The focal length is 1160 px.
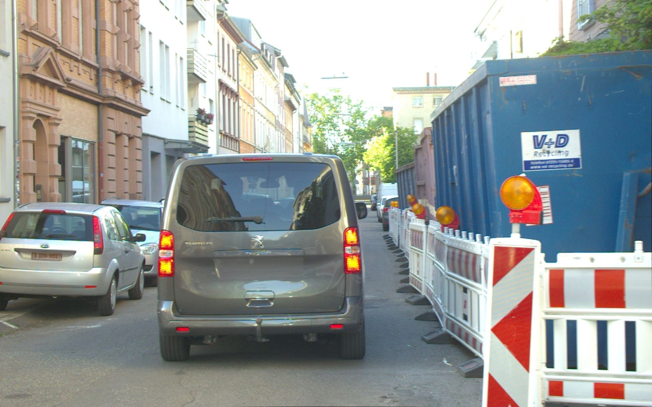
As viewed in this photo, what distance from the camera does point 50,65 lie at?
24293 mm

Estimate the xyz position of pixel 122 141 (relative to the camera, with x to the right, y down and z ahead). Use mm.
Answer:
(-5471, -1560, 31676)

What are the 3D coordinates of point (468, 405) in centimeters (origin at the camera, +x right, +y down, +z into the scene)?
(105, 148, 843)

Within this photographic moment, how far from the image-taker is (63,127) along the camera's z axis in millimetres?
26063

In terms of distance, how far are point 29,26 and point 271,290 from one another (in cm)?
1579

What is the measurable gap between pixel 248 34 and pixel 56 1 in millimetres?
40310

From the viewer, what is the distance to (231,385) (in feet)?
30.0

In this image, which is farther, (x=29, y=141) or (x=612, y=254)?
(x=29, y=141)

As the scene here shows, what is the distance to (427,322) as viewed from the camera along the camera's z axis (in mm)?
13890

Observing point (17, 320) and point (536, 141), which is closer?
point (536, 141)

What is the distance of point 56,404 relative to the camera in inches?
332

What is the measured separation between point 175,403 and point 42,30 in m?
17.2

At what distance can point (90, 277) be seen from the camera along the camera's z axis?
14899 millimetres

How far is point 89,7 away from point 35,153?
642 centimetres

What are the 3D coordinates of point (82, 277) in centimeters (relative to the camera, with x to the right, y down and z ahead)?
(-309, 100, 1488)

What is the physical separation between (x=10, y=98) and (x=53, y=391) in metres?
14.8

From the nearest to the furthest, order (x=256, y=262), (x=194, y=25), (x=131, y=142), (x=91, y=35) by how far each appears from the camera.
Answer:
1. (x=256, y=262)
2. (x=91, y=35)
3. (x=131, y=142)
4. (x=194, y=25)

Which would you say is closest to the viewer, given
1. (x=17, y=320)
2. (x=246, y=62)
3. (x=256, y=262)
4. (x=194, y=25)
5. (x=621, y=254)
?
(x=621, y=254)

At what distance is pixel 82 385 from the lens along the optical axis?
9265 mm

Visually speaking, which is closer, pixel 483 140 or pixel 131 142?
pixel 483 140

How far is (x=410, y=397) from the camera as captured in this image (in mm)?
8721

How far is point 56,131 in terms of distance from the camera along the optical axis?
25.8m

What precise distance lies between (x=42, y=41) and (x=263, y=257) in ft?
53.2
